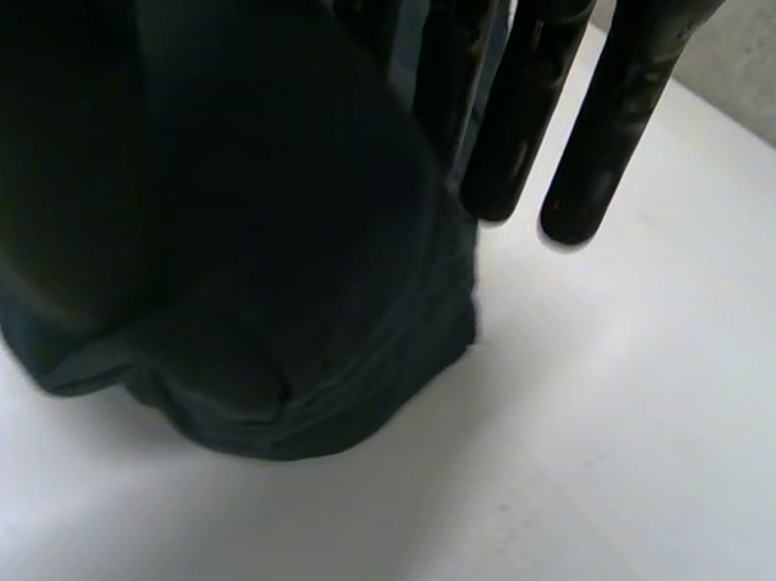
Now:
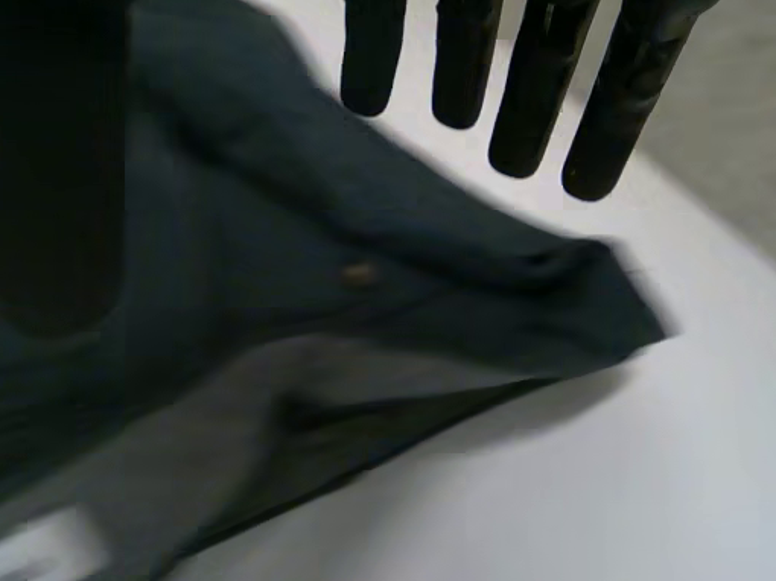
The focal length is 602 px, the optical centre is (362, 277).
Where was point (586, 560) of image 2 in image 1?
[689, 490]
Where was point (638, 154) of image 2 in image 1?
[680, 84]
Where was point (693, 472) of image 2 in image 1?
out of view
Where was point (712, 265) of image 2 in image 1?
out of view
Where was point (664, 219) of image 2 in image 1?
[718, 144]
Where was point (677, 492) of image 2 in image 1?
out of view
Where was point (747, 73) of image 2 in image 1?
out of view
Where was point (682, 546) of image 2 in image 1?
out of view
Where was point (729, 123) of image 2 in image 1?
out of view
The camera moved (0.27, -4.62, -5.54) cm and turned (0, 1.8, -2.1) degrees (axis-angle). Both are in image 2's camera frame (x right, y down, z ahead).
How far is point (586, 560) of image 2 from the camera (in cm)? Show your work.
Same point in image 1: (689, 490)
Lens distortion: small
Without the rotation = (689, 490) rotated by (0, -1.8, 2.1) degrees = (657, 498)
Parallax in x = 657 - 586 = 71 px
Pixels from centre = 657 - 362 = 295 px
Depth = (focal length · move right - pixels from centre · move ahead) / parallax = (602 · 0.27 - 295 · (-5.54)) / 71 = (162.54 - (-1634.3)) / 71 = 1796.84 / 71 = 25.3 cm
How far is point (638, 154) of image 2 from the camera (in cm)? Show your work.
Same point in image 1: (680, 84)
Lens distortion: small
Without the rotation = (680, 84) rotated by (0, -1.8, 2.1) degrees = (663, 98)
Parallax in y = 98 - 154 = -56 px
Pixels from centre = 98 - 277 = -179 px
Depth = (focal length · move down - pixels from centre · move ahead) / parallax = (602 · (-4.62) - (-179) · (-5.54)) / (-56) = (-2781.24 - 991.66) / (-56) = -3772.9 / (-56) = 67.4 cm
